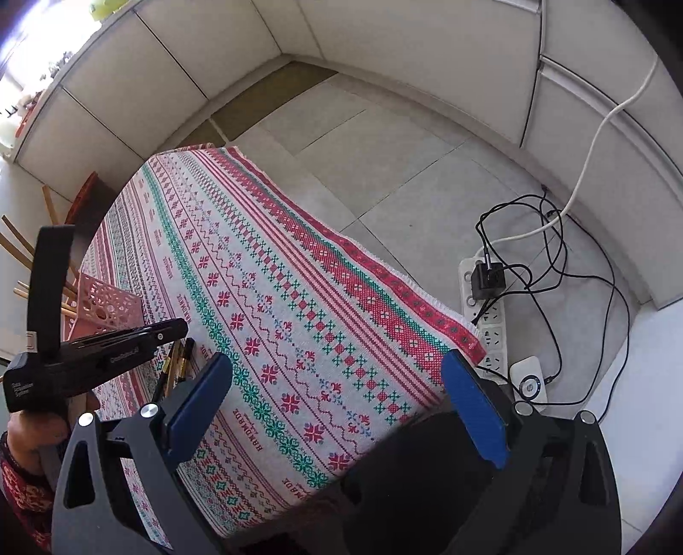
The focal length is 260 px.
Which is closer to the camera if you compare pixel column 227, row 160 and pixel column 268, row 118? Reply in plain English. -> Of pixel column 227, row 160 and pixel column 268, row 118, the camera is closer to pixel column 227, row 160.
Pixel column 165, row 255 is it farther from camera than pixel column 366, row 67? -> No.
Could you check if pixel column 187, row 427 is closer to the camera than 3 cm? -> No.
Give me the depth of pixel column 210, row 83. Reply in plain English. -> From the viewpoint of this photo, pixel column 210, row 83 is 79.5 cm away.
What distance separates pixel column 356, row 62 from the camera? Reply in plain English. -> The estimated depth of pixel column 356, row 62 from the camera is 58.1 cm.
